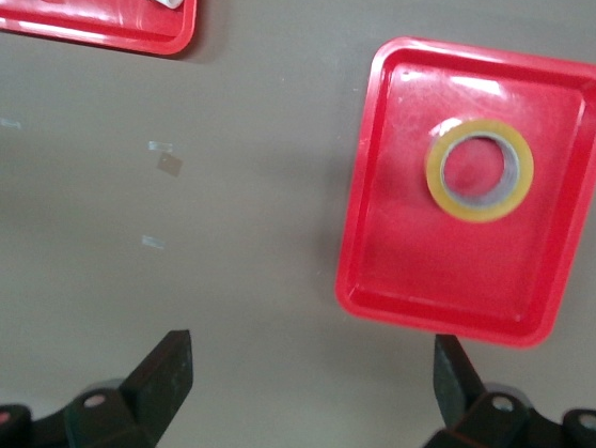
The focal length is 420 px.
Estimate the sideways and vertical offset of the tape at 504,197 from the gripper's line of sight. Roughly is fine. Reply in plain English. Just 193 millimetres right and 20 millimetres up.
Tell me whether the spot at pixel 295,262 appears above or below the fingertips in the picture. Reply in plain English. In the picture, the spot at pixel 295,262 is above the fingertips.
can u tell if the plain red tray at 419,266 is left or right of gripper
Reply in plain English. Right!
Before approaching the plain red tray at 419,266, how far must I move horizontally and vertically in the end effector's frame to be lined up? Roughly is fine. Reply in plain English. You'd move 108 millimetres right and 74 millimetres down.
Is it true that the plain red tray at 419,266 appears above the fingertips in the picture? Yes.
